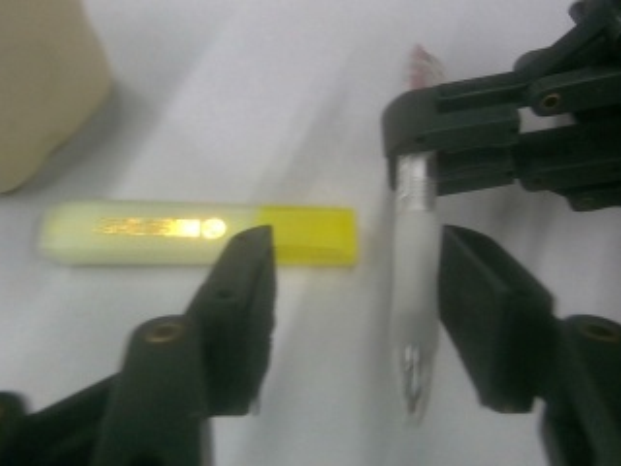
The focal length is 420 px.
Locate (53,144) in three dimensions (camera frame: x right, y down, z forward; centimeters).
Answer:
(-10.4, -3.6, 17.1)

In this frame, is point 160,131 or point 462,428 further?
point 160,131

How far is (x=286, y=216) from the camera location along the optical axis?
169 millimetres

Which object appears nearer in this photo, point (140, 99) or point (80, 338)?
point (80, 338)

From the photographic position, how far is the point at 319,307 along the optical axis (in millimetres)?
174

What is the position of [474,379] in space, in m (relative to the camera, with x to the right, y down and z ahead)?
(0.032, 0.029, 0.081)

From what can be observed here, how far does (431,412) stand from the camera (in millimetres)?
166

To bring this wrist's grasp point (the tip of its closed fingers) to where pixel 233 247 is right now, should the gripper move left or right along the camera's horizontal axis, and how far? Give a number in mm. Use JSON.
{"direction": "left", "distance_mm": 28}

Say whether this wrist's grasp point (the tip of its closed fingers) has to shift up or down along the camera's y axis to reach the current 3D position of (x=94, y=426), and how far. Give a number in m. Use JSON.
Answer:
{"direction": "down", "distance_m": 0.021}

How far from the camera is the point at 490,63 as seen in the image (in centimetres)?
22.9

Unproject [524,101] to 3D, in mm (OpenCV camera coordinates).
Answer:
(63, -39, 122)

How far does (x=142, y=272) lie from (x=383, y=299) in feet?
0.326

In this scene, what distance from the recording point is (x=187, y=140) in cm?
19.0

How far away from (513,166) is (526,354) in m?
0.081

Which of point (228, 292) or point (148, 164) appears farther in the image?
point (148, 164)

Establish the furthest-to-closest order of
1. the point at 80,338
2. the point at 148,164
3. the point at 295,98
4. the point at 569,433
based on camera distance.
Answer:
1. the point at 295,98
2. the point at 148,164
3. the point at 80,338
4. the point at 569,433

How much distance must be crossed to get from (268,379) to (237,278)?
0.094 m

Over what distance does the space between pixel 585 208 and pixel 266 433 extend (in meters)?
0.142

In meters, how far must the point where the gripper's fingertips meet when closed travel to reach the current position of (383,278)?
0.072

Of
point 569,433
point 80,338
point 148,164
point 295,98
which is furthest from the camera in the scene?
point 295,98

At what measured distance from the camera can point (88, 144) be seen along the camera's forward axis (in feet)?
0.603

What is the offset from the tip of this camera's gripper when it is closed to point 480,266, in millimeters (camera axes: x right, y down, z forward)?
(22, -1, -32)

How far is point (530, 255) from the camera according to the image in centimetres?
19.5

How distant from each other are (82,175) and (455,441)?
18.7 centimetres

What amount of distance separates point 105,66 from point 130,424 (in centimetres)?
16.7

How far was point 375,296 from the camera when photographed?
179mm

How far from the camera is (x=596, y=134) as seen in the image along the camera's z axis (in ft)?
0.439
